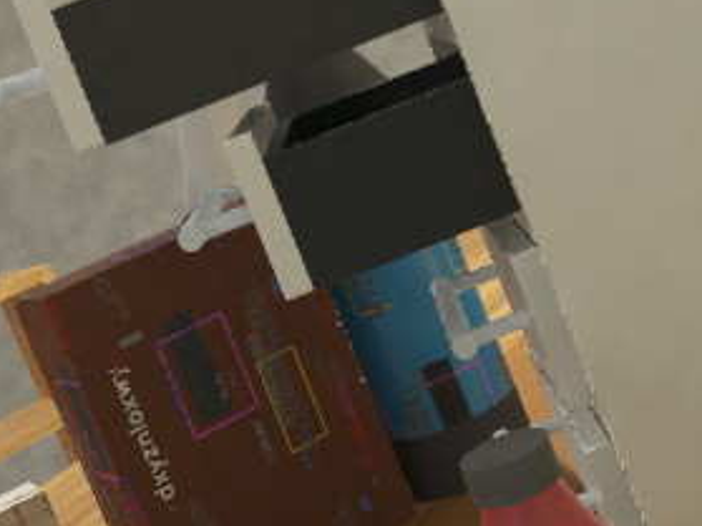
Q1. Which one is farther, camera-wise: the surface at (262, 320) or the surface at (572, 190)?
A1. the surface at (262, 320)

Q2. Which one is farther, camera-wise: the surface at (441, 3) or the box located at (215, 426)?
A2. the box located at (215, 426)

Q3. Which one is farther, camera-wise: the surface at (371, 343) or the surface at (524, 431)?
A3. the surface at (371, 343)

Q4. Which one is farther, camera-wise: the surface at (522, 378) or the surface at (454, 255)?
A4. the surface at (522, 378)

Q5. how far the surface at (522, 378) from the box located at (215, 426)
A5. 310 mm

